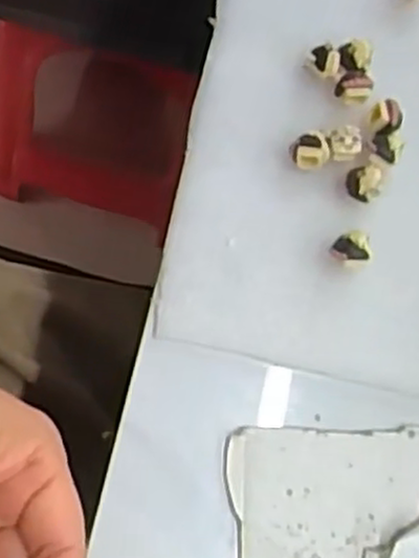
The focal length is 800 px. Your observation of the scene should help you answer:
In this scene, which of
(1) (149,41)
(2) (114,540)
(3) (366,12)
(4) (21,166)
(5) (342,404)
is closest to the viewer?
(2) (114,540)

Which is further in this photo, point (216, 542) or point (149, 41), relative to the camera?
point (149, 41)

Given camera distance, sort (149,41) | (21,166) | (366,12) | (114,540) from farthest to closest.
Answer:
(21,166)
(149,41)
(366,12)
(114,540)

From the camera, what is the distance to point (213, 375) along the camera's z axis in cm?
32.8

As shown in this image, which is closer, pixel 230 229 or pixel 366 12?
pixel 230 229

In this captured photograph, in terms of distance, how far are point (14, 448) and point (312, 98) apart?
211 mm

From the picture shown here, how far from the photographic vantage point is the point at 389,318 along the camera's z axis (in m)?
0.35

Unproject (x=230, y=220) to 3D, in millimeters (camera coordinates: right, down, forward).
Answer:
(9, -26, 348)

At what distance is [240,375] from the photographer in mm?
330

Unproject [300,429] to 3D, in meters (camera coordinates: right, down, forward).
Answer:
(0.036, 0.061, 0.328)

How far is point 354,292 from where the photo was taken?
35.1cm

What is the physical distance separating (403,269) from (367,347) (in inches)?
1.57

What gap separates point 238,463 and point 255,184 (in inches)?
4.77

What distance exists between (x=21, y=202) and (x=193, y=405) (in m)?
0.89

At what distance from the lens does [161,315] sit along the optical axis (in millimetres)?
332

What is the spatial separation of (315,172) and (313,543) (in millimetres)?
158

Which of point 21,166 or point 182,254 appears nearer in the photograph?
point 182,254

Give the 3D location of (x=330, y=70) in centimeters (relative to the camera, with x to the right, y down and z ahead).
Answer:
(5.5, -9.5, 37.0)

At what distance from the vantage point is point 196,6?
2.087 ft

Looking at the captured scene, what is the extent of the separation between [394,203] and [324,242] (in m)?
0.04

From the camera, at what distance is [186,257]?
340mm

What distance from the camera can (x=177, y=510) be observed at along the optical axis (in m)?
0.31

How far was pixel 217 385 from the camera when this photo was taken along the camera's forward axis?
32.7 cm
